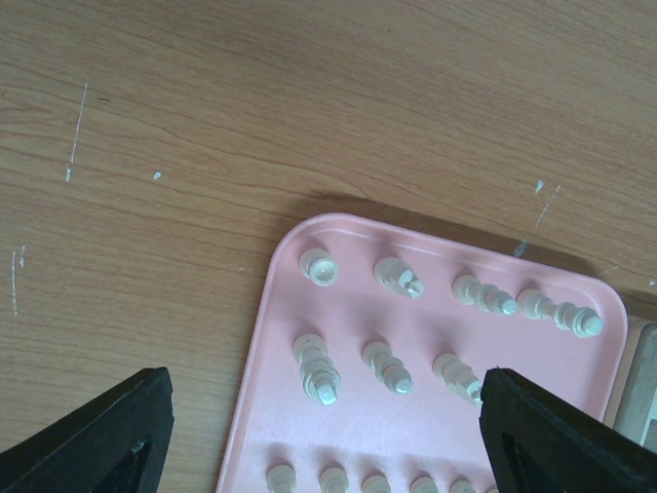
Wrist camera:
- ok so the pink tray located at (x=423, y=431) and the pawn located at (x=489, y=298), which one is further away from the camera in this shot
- The pink tray is further away.
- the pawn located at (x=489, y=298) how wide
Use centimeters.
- I'd put it at 1.4 centimeters.
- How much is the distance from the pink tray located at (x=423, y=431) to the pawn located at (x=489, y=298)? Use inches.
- About 3.7 inches, straight-line.
